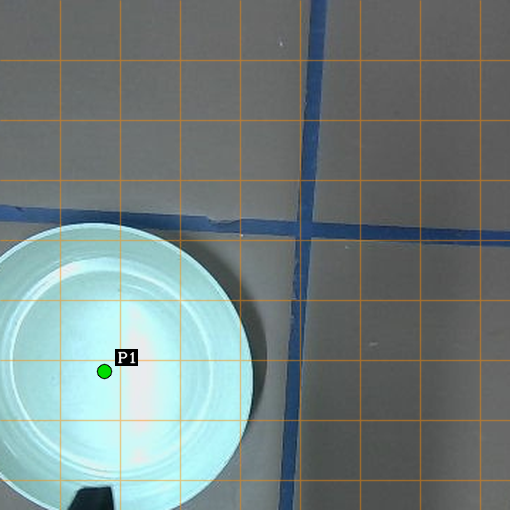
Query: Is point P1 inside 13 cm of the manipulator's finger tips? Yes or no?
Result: no
